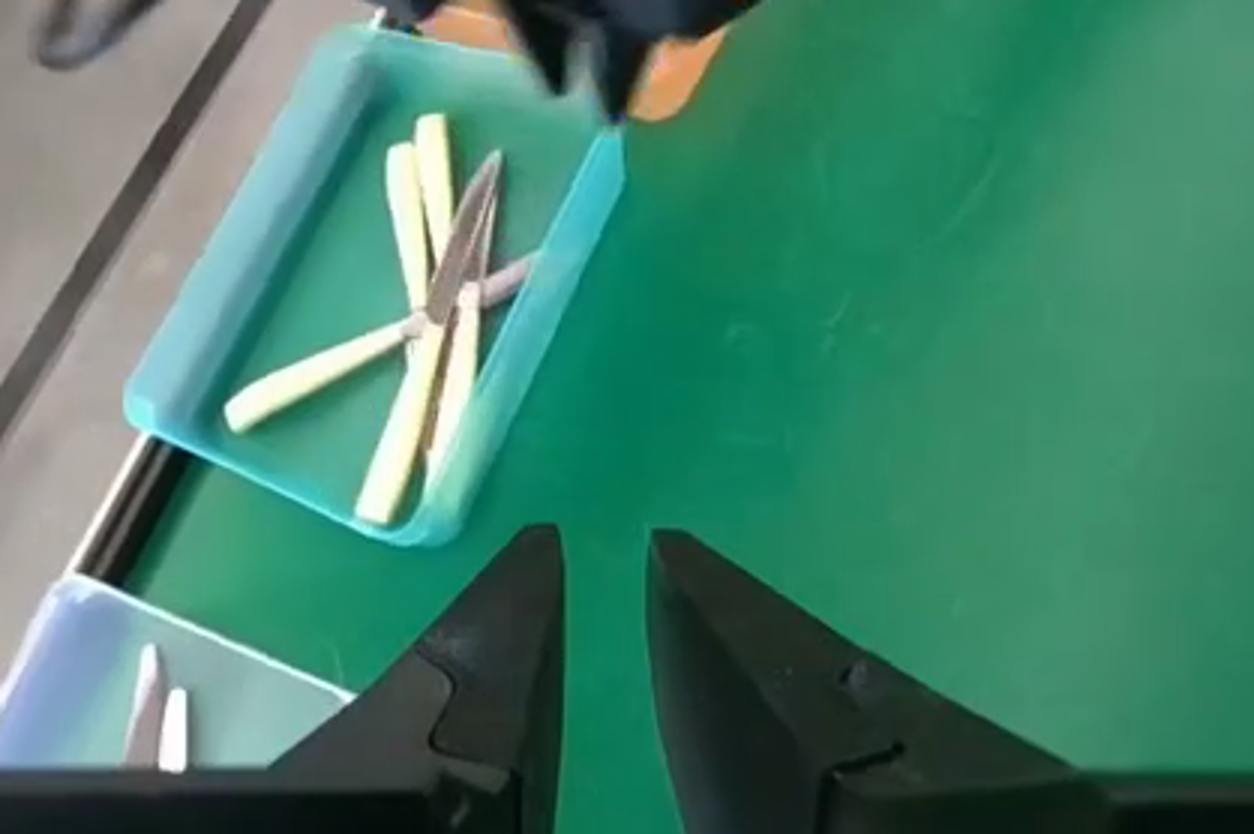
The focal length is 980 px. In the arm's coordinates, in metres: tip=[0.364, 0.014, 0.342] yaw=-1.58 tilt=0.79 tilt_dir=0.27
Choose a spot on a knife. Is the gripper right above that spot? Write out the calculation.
Knife: at (391, 469)
Where the gripper would land: (761, 751)
Error right in the image ≈ -0.169 m
Error up in the image ≈ 0.138 m
Image right, in the arm's axes = (cos(yaw), sin(yaw)) = (cos(-1.58), sin(-1.58)) = (-0.009, -1.000)
Image up, in the arm's axes = (-sin(yaw), cos(yaw)) = (1.000, -0.009)
Move = error right × image right + error up × image up = -0.169 × (-0.009, -1.000) + 0.138 × (1.000, -0.009) = (0.140, 0.168) m
Goal = tip + move = (0.364, 0.014) + (0.140, 0.168) = (0.504, 0.182) m
Distance to move = √(0.140² + 0.168²) = 0.219 m
Lined up (within 0.02 m)? 0.219 ≥ 0.02, so no
